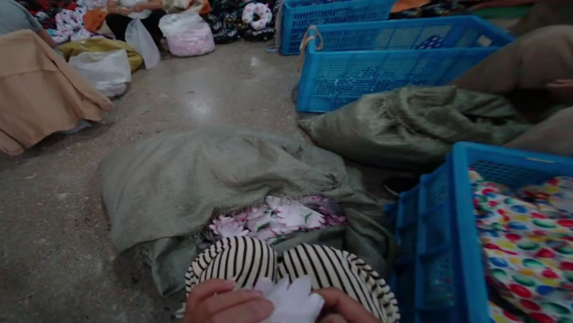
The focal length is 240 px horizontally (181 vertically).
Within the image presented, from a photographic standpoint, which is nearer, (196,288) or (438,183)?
(196,288)

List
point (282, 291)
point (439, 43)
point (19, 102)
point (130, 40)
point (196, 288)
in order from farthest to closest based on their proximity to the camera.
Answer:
point (130, 40)
point (439, 43)
point (19, 102)
point (282, 291)
point (196, 288)

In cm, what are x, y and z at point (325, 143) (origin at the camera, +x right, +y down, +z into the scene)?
(15.3, -10.3, 115.8)

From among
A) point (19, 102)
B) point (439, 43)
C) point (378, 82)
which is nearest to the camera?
point (19, 102)

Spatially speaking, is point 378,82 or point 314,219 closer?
point 314,219

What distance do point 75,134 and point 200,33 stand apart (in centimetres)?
151.0

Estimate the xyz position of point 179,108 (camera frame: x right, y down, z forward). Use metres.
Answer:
(-0.636, -0.438, 1.365)

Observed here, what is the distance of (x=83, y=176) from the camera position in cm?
87.9

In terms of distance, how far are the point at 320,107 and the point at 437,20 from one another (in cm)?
67.1

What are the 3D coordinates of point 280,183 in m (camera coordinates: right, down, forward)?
(-0.022, 0.088, 0.777)

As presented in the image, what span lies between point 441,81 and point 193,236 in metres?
1.218

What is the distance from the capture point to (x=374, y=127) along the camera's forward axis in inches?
37.50

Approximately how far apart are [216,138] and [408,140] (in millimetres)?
585

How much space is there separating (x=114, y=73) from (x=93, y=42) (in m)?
0.487

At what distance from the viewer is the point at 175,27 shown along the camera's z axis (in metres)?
1.683

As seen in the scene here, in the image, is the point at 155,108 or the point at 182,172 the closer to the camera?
the point at 182,172

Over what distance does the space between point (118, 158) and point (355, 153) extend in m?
0.920

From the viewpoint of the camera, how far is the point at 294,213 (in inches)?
29.90

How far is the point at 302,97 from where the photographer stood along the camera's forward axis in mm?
1354

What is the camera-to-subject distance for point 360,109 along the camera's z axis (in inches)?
39.49

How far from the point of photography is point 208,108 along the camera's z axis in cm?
138.7

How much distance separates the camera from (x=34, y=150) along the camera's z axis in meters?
0.922

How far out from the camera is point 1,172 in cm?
80.7
